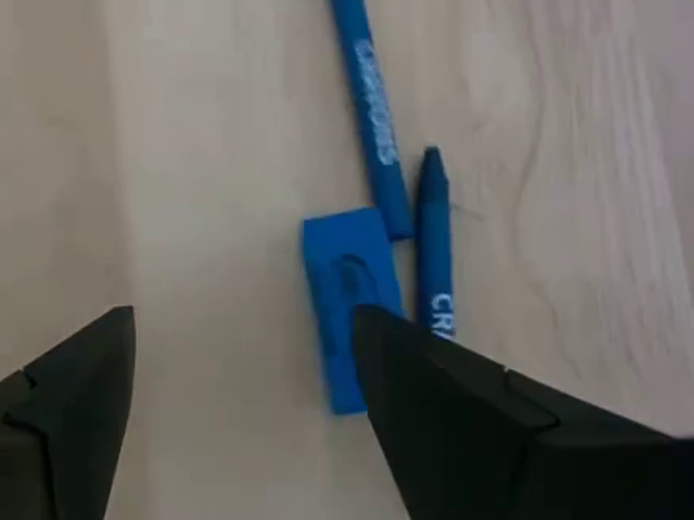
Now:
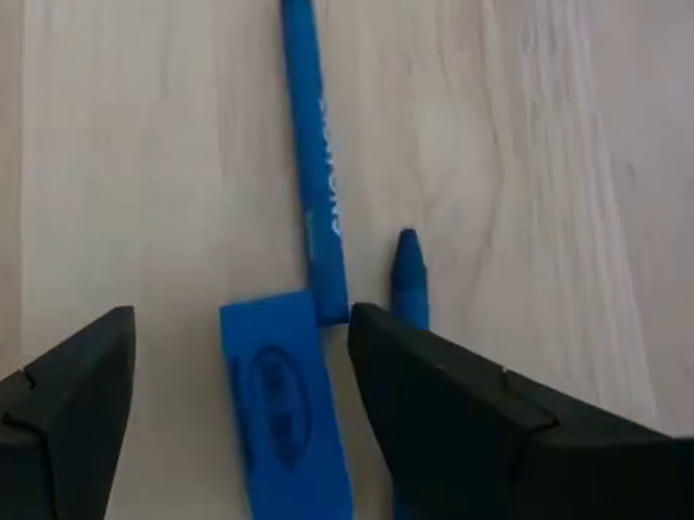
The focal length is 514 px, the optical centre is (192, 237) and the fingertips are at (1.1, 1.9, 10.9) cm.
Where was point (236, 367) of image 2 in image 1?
[316, 271]
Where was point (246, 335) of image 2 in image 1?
[324, 244]
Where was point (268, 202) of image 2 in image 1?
[332, 132]
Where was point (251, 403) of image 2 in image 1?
[329, 300]
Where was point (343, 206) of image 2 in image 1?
[398, 131]
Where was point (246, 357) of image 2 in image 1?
[324, 262]
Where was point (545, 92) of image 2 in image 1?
[584, 13]
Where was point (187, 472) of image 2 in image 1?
[274, 365]
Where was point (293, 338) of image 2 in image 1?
[366, 248]
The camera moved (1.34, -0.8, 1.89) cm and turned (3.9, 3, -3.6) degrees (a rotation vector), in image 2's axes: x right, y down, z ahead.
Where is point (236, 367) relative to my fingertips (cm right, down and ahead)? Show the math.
Match in image 1: (316, 271)
Lens distortion: small
With the camera's turn undone = (316, 271) rotated by (-3.9, -3, 3.6) degrees = (285, 313)
Parallax in y = 313 - 367 = -54 px
Pixels from centre = 313 - 237 = 76 px
Depth = (focal length * move down - pixels from centre * move ahead) / parallax = (514 * (-0.8) - 76 * 1.89) / (-54) = (-411.2 - 143.64) / (-54) = -554.84 / (-54) = 10.3 cm
Right of the camera = (x - centre x) * depth / focal length = (236 - 192) * 10.3 / 514 = 0.9 cm
Down from the camera = (y - centre y) * depth / focal length = (367 - 237) * 10.3 / 514 = 2.6 cm
Offset = (right, down, depth) - fingertips = (0.9, 2.6, 10.3) - (1.1, 1.9, 10.9) = (-0.2, 0.7, -0.6) cm
Would the fingertips close on that exact spot? yes
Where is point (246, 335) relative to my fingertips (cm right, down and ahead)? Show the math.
Match in image 1: (324, 244)
Lens distortion: small
With the camera's turn undone = (324, 244) rotated by (-3.9, -3, 3.6) degrees = (294, 286)
Parallax in y = 286 - 335 = -49 px
Pixels from centre = 286 - 237 = 49 px
Depth = (focal length * move down - pixels from centre * move ahead) / parallax = (514 * (-0.8) - 49 * 1.89) / (-49) = (-411.2 - 92.61) / (-49) = -503.81 / (-49) = 10.3 cm
Right of the camera = (x - centre x) * depth / focal length = (246 - 192) * 10.3 / 514 = 1.1 cm
Down from the camera = (y - centre y) * depth / focal length = (335 - 237) * 10.3 / 514 = 2.0 cm
Offset = (right, down, depth) - fingertips = (1.1, 2.0, 10.3) - (1.1, 1.9, 10.9) = (0.0, 0.1, -0.6) cm
Would the fingertips close on that exact spot? yes
